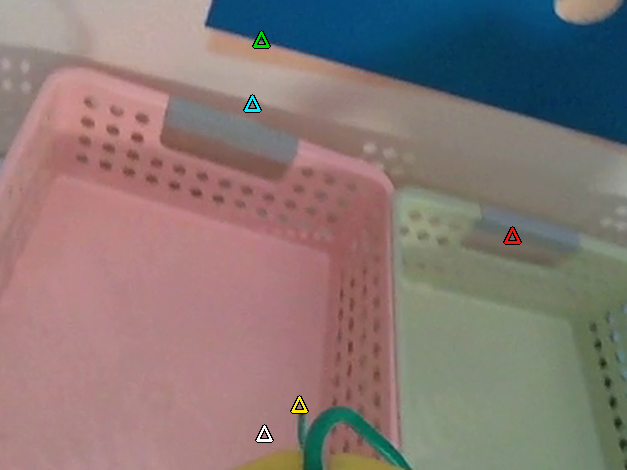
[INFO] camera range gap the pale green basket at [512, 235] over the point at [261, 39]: 6.3 cm
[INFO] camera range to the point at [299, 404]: 39.0 cm
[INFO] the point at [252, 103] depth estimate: 41.0 cm
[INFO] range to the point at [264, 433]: 37.3 cm
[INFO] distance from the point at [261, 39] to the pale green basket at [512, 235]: 20.3 cm
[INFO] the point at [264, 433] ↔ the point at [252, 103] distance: 19.6 cm
